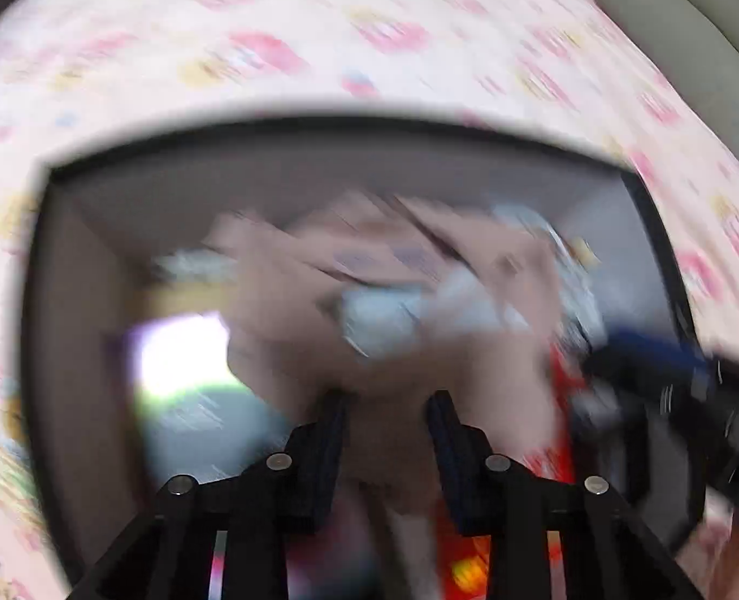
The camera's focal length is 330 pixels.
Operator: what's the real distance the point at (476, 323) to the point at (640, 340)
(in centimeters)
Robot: Approximately 7.4 centimeters.
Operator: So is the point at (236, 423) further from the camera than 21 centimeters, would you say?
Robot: No.
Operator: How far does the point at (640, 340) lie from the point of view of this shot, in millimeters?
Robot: Approximately 103 millimeters.
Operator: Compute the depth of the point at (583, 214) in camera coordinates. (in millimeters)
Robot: Approximately 184 millimeters.
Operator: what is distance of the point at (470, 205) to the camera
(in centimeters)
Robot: Approximately 16.0 centimeters.
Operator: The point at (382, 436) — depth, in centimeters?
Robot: Approximately 12.0 centimeters.
